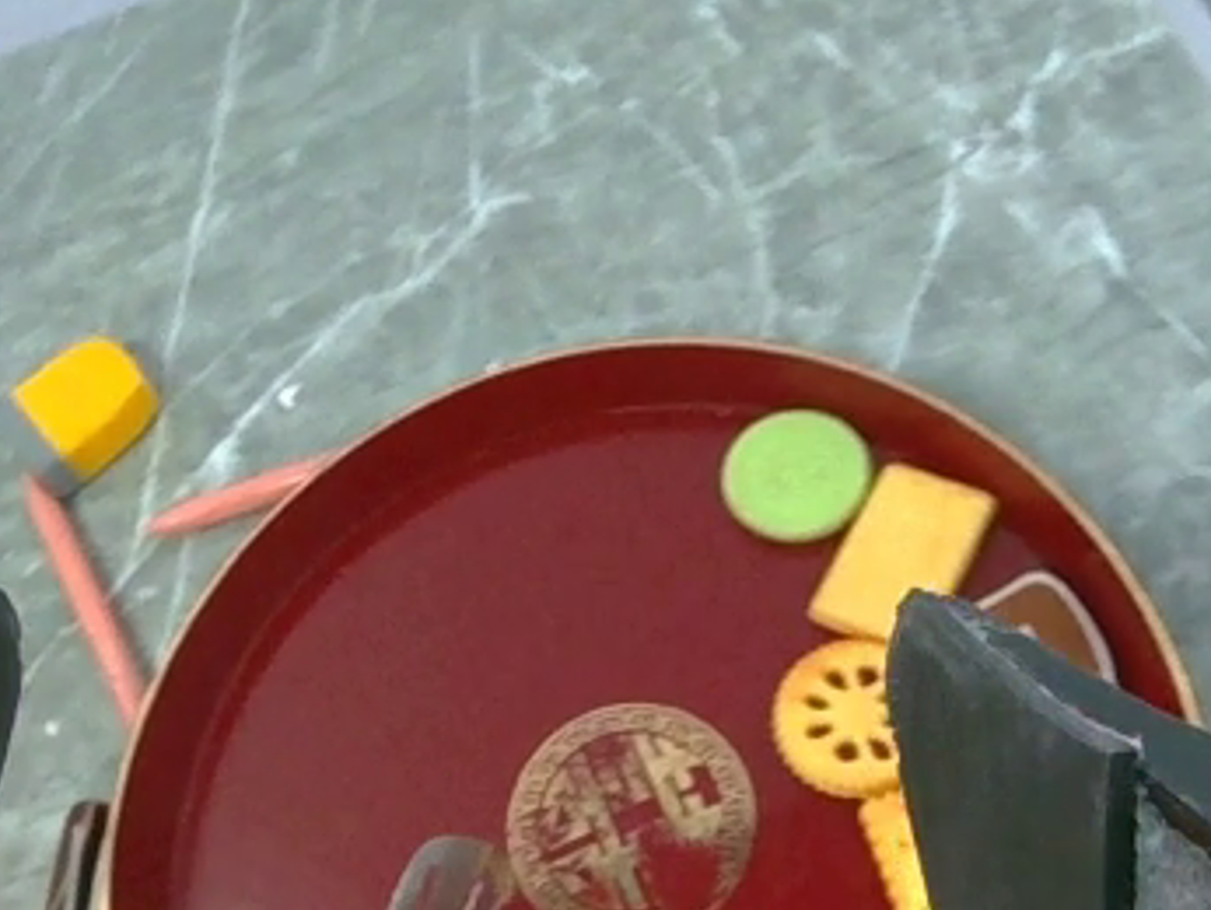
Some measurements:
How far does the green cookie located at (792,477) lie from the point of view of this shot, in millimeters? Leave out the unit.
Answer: 467
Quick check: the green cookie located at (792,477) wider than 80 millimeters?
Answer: Nope
